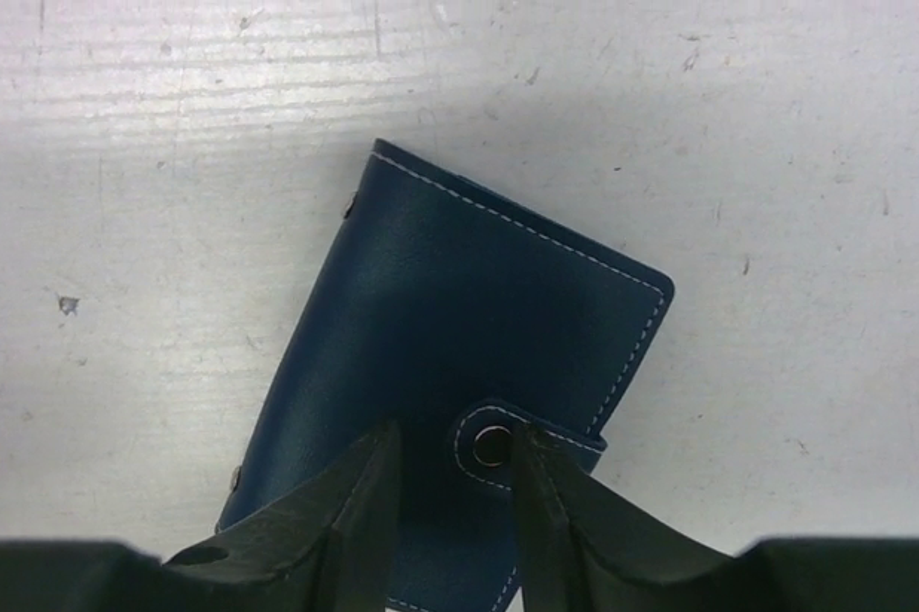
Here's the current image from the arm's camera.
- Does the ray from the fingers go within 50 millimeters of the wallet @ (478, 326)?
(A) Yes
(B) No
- (A) Yes
